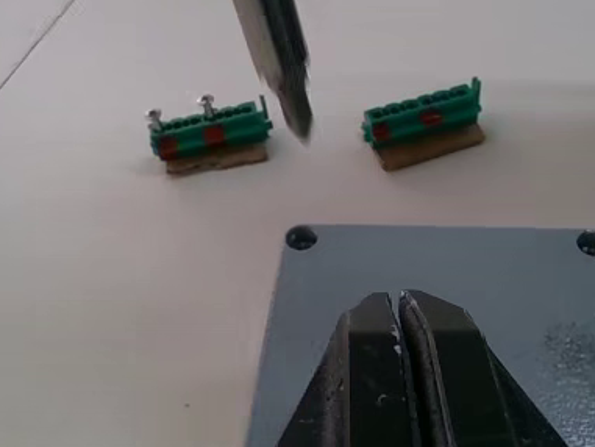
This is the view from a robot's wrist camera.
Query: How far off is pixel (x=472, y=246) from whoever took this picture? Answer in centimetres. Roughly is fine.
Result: 13 centimetres
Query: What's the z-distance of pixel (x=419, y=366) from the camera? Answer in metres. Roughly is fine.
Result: 0.07 metres
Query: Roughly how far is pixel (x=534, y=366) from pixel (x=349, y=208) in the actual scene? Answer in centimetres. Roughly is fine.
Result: 12 centimetres
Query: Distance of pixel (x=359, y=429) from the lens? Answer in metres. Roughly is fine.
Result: 0.06 metres
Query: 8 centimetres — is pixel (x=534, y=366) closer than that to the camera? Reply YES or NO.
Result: NO
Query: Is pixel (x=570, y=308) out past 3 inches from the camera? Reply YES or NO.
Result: YES
